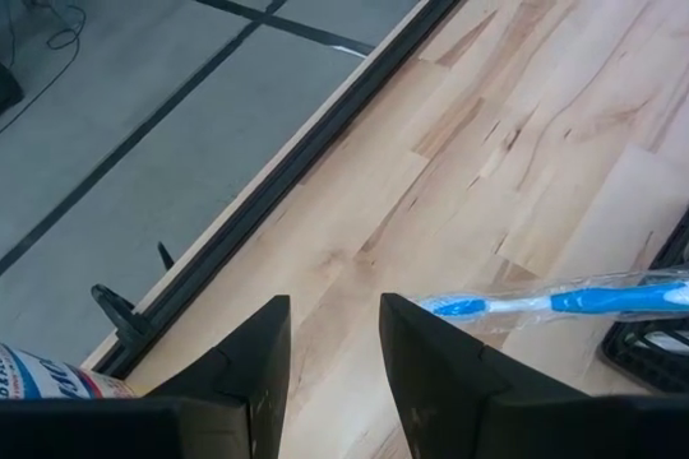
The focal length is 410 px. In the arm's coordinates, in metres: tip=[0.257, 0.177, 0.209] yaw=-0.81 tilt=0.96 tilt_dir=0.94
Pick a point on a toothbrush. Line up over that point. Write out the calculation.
Toothbrush: pixel (674, 297)
Spot straight below the gripper: (397, 428)
Gap right in the picture ≈ 0.136 m
Gap up in the picture ≈ 0.032 m
Picture right, in the arm's axes = (cos(yaw), sin(yaw)) = (cos(-0.81), sin(-0.81)) = (0.689, -0.724)
Picture up, in the arm's axes = (-sin(yaw), cos(yaw)) = (0.724, 0.689)
Move = gap right * picture right + gap up * picture up = 0.136 * (0.689, -0.724) + 0.032 * (0.724, 0.689) = (0.117, -0.076) m
Target = tip + move = (0.257, 0.177) + (0.117, -0.076) = (0.374, 0.101) m
Length of the move = sqrt(0.117^2 + (-0.076)^2) = 0.140 m
Lined up already (within 0.02 m)? 0.140 >= 0.02, so no
